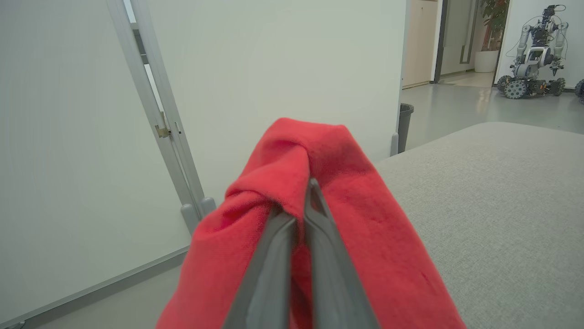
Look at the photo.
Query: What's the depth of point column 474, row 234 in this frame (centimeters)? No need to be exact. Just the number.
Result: 32
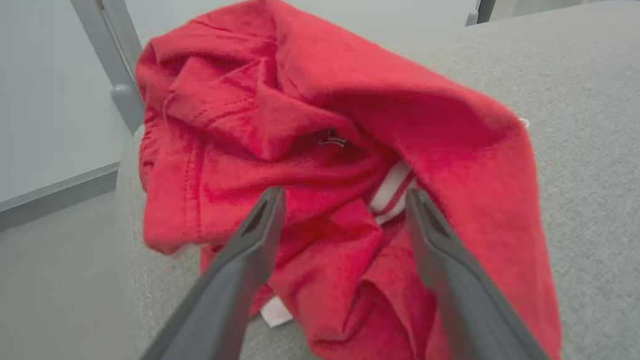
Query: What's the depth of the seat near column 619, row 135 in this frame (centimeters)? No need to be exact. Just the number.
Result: 22
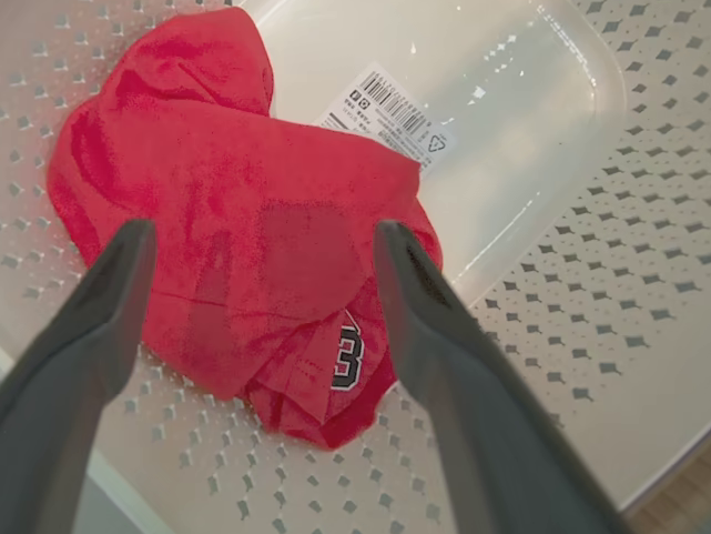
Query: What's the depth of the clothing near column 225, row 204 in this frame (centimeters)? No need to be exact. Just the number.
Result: 23
